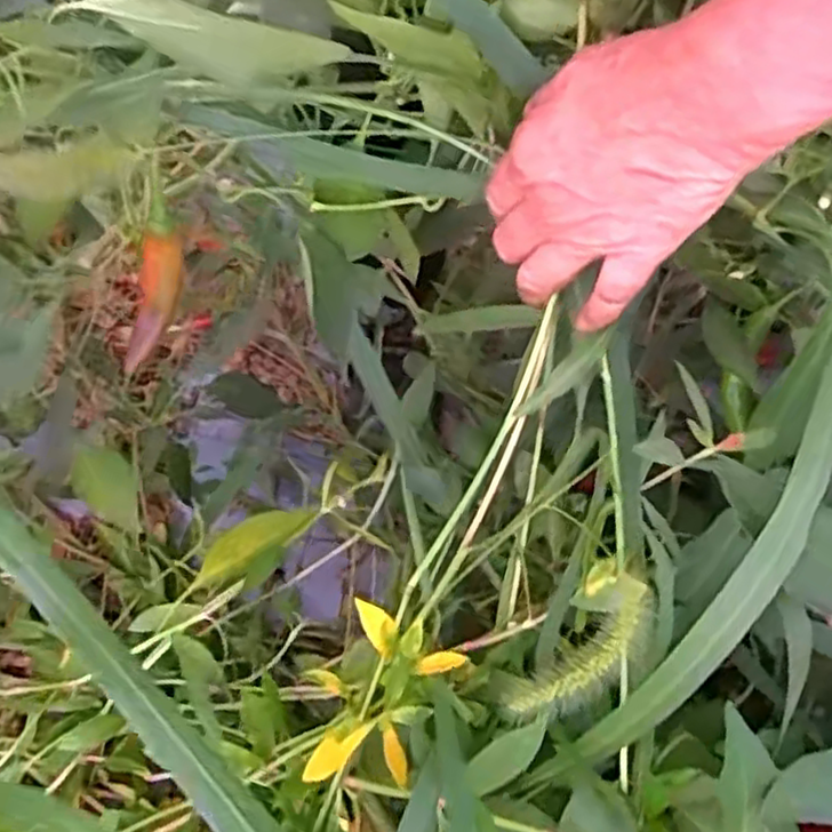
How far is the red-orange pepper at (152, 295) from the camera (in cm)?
43.2
